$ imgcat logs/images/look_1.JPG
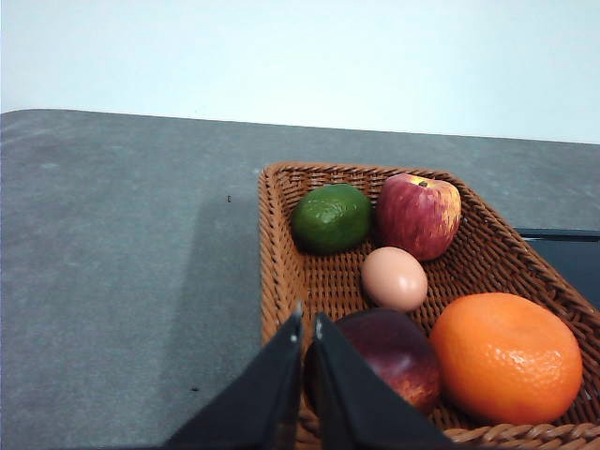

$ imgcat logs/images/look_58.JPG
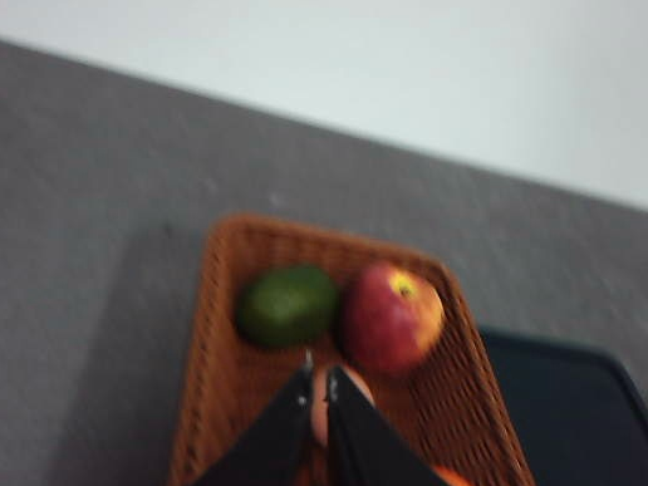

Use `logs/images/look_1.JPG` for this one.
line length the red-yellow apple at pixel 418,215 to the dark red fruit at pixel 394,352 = 6 inches
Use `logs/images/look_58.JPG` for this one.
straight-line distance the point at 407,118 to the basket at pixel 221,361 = 20 inches
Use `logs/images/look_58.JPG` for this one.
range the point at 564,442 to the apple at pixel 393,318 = 7 inches
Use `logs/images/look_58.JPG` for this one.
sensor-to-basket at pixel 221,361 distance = 13 inches
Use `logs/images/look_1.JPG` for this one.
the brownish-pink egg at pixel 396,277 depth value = 12 inches
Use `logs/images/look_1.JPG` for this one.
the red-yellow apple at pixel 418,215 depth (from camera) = 13 inches
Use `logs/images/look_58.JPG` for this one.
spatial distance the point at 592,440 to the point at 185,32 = 23 inches
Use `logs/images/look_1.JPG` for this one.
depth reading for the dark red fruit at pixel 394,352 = 8 inches
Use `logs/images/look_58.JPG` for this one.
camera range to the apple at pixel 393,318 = 15 inches
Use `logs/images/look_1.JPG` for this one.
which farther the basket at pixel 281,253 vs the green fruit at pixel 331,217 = the green fruit
